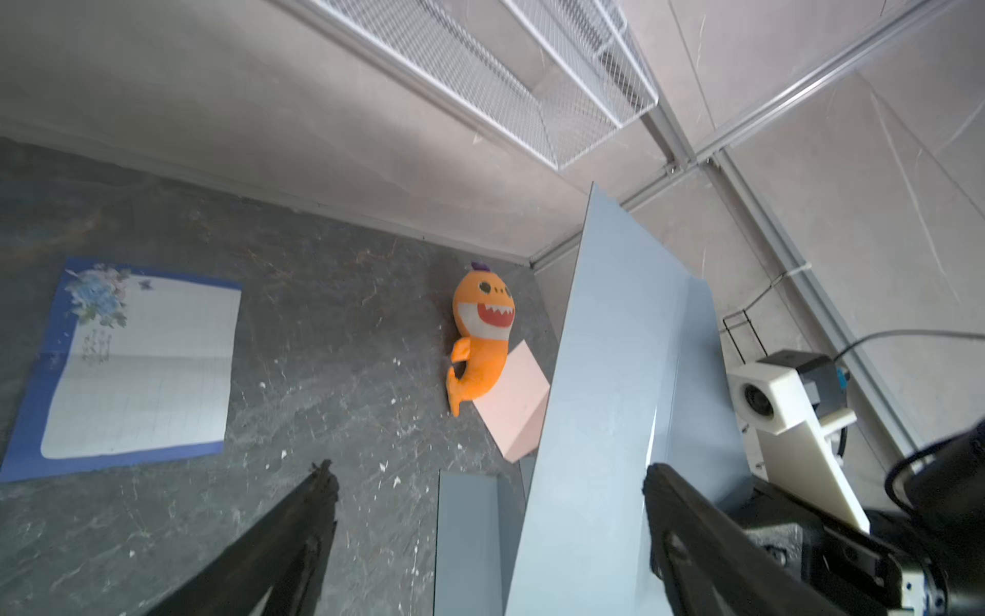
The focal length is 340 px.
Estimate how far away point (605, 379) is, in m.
0.165
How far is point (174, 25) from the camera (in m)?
0.302
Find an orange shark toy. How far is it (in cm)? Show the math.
Pixel: (484, 306)
Edges: (476, 397), (487, 266)
Span in pixels = sqrt((487 - 476)^2 + (397 - 266)^2) = 131 px
Physical span: about 20.5 cm
Depth = focal length * physical span / span in pixels = 340 * 20.5 / 131 = 53.2 cm
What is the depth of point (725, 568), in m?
0.065
